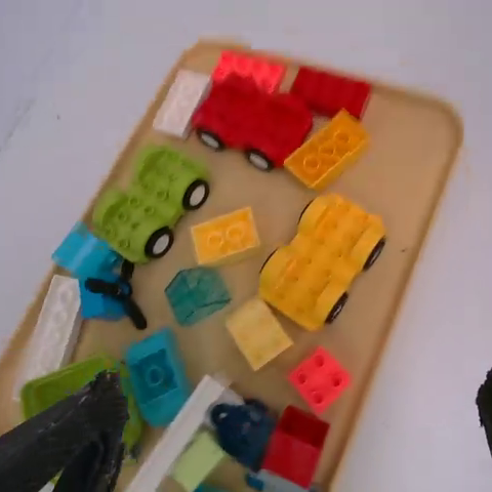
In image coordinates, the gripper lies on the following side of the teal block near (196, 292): right.
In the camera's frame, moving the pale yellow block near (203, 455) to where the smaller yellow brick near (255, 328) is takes 3 centimeters to the right, 7 centimeters up and 4 centimeters forward.
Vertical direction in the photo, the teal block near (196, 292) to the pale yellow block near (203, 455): down.
